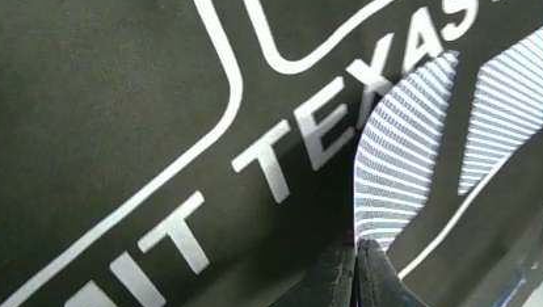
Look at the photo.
Report the depth value at pixel [399, 133]. Use inches.
6.9
I want to know how far pixel [47, 253] is from the camera. Use inches.
4.3
Camera-to-pixel [76, 252] range? Use inches.
4.5
Work out how much farther pixel [513, 118] lies from the camera than pixel [249, 81] does. Use inches.
4.5
Give me the range from the camera to pixel [459, 112]. Use inches.
8.0
